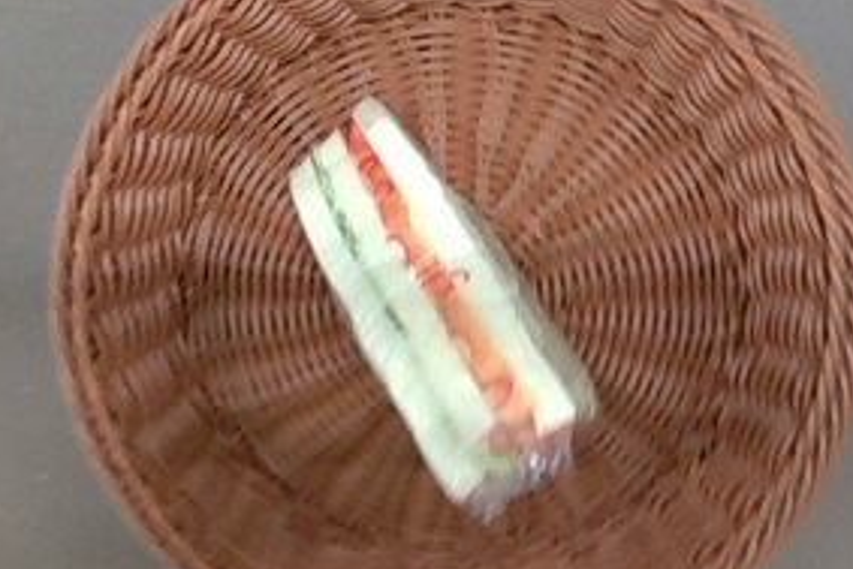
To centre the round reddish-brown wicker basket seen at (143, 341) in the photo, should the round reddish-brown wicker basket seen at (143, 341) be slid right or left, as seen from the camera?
right

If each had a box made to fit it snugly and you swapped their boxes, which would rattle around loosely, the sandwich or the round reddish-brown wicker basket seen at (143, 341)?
the sandwich

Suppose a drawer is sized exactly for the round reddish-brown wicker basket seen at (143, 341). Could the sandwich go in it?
yes

